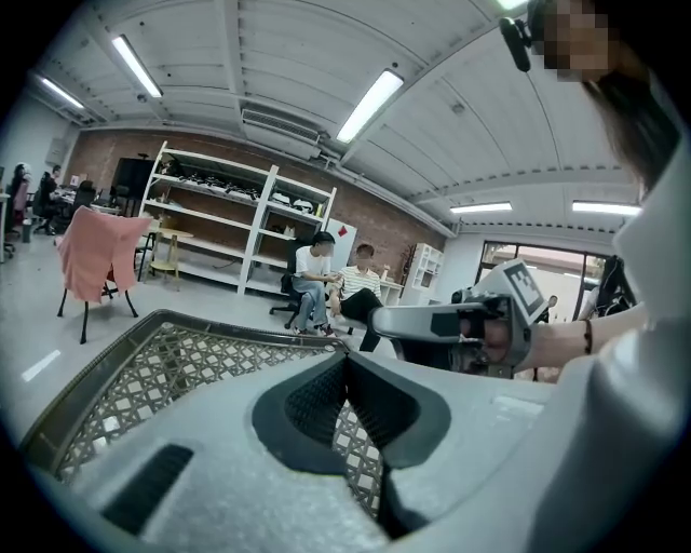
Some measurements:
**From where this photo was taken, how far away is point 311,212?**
Looks like 2.598m.

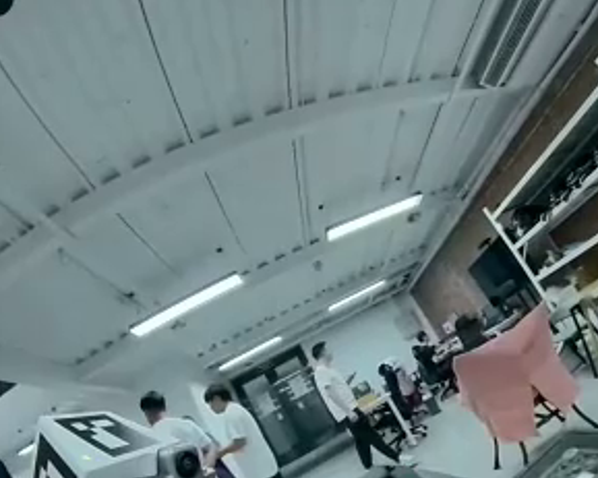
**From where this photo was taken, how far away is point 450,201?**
Looks like 4.398m.

